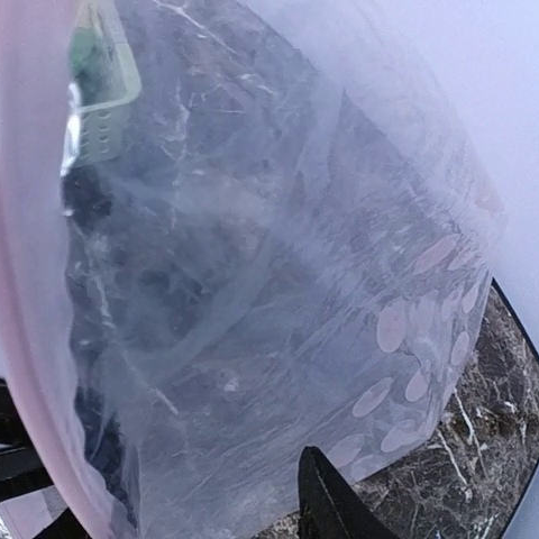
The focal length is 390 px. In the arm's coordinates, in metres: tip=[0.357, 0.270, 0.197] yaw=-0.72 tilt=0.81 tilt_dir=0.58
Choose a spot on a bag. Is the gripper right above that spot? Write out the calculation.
Bag: at (207, 221)
Spot straight below the gripper: (151, 422)
Error right in the picture ≈ 0.039 m
Error up in the picture ≈ 0.158 m
Picture right, in the arm's axes = (cos(yaw), sin(yaw)) = (cos(-0.72), sin(-0.72)) = (0.752, -0.659)
Picture up, in the arm's axes = (-sin(yaw), cos(yaw)) = (0.659, 0.752)
Move = error right × picture right + error up × picture up = 0.039 × (0.752, -0.659) + 0.158 × (0.659, 0.752) = (0.133, 0.093) m
New position = tip + move = (0.357, 0.270) + (0.133, 0.093) = (0.490, 0.363) m
Distance to move = √(0.133² + 0.093²) = 0.162 m
Lined up (within 0.02 m)? 0.162 ≥ 0.02, so no
